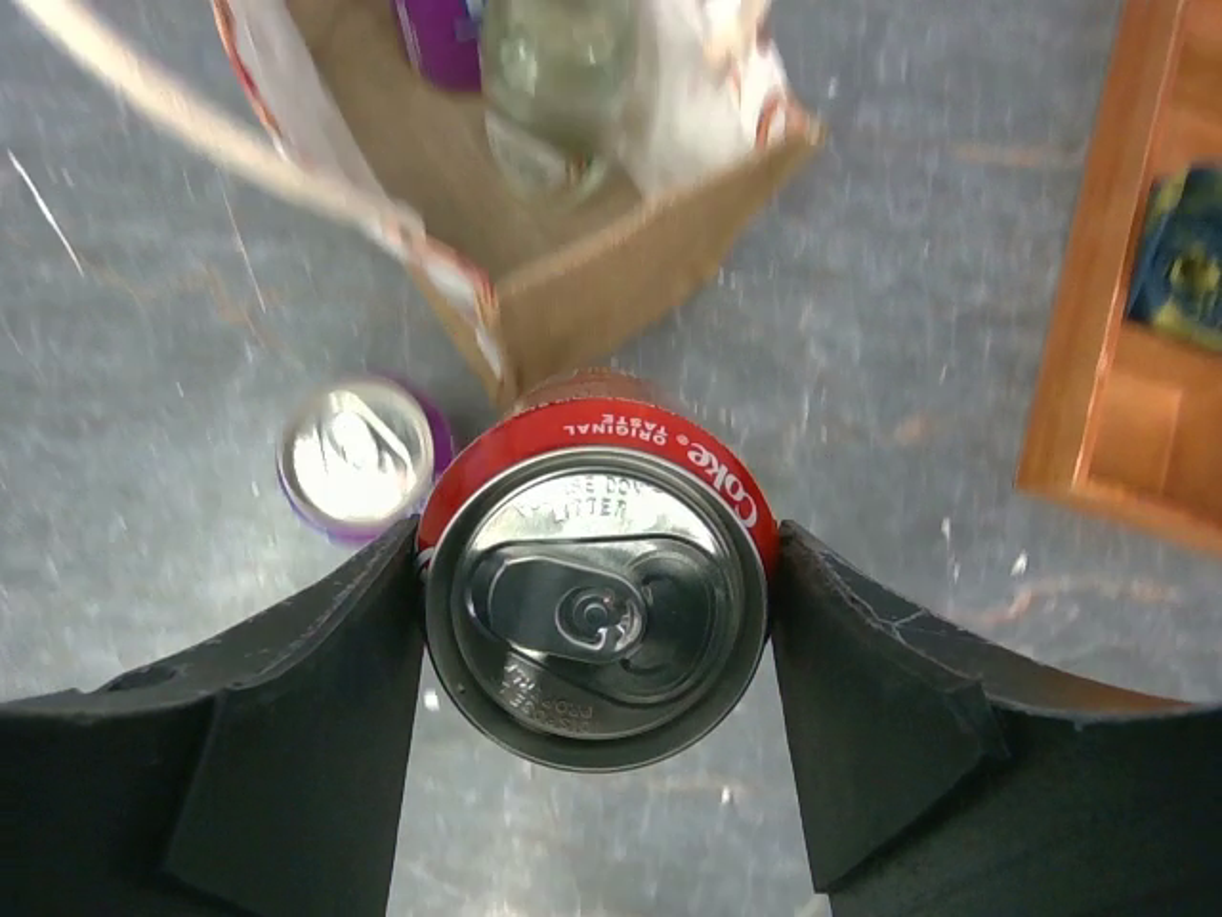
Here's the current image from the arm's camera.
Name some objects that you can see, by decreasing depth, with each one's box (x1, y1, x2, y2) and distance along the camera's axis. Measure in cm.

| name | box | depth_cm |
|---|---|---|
| orange wooden tray | [1016, 0, 1222, 554] | 42.2 |
| purple can | [393, 0, 485, 92] | 35.0 |
| clear glass bottle | [481, 0, 638, 201] | 28.6 |
| purple can | [277, 376, 454, 544] | 26.6 |

